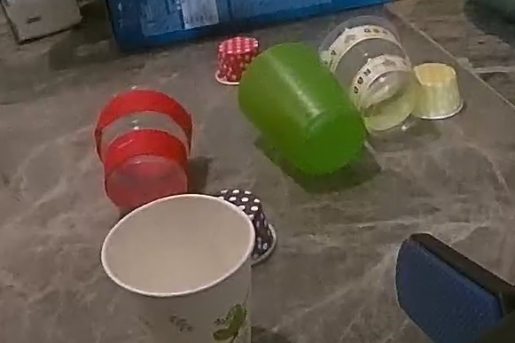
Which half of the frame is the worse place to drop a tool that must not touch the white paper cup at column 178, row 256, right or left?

Left

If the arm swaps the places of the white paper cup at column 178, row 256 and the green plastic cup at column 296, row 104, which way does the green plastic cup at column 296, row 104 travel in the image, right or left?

Left

